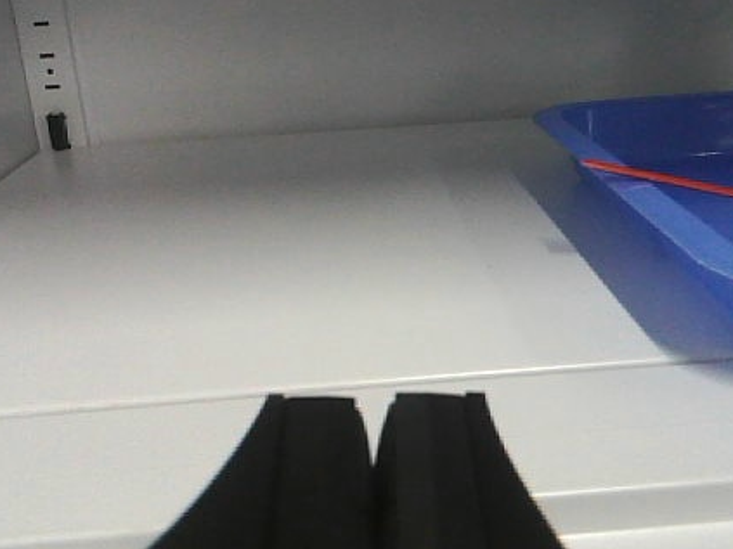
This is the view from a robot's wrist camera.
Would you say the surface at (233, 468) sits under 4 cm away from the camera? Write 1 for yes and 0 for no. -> 0
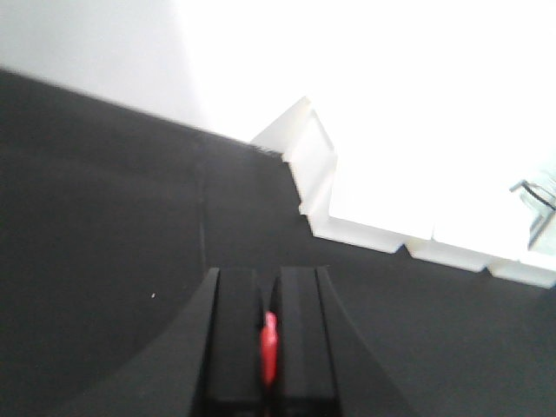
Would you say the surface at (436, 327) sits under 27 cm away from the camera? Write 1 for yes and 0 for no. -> 0
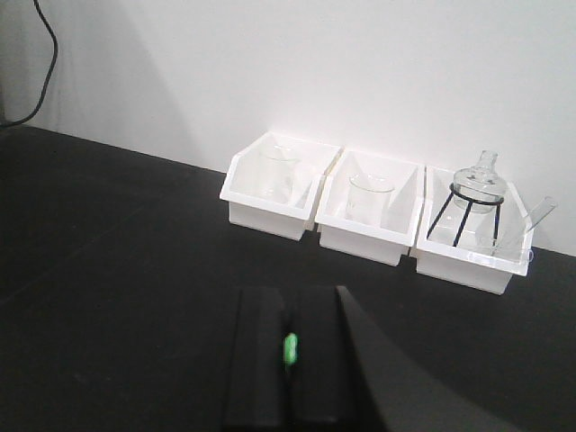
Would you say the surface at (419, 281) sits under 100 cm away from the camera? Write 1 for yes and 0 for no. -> 1
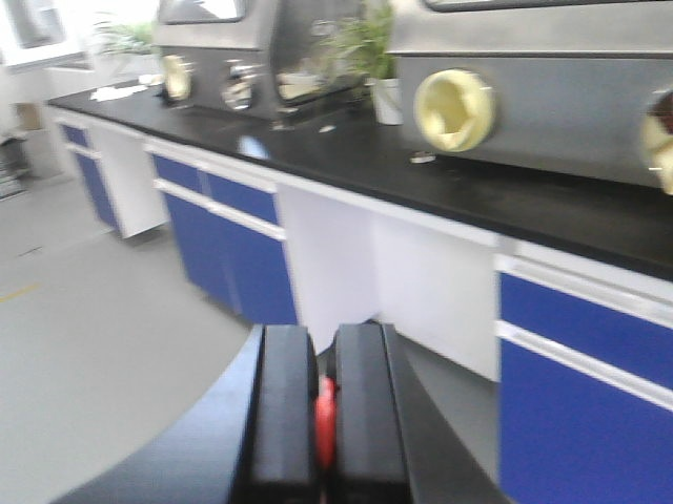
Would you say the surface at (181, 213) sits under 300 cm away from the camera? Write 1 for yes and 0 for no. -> 1
